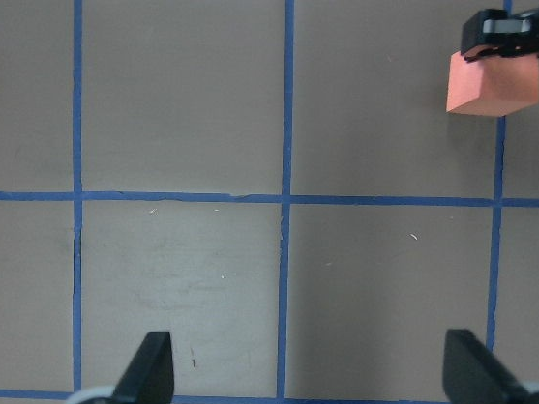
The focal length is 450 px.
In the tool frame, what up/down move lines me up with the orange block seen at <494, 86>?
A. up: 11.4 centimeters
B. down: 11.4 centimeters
A.
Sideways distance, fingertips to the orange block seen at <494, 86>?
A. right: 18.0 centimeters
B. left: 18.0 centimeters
A.
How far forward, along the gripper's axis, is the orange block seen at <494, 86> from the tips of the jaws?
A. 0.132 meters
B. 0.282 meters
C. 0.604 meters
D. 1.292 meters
B.
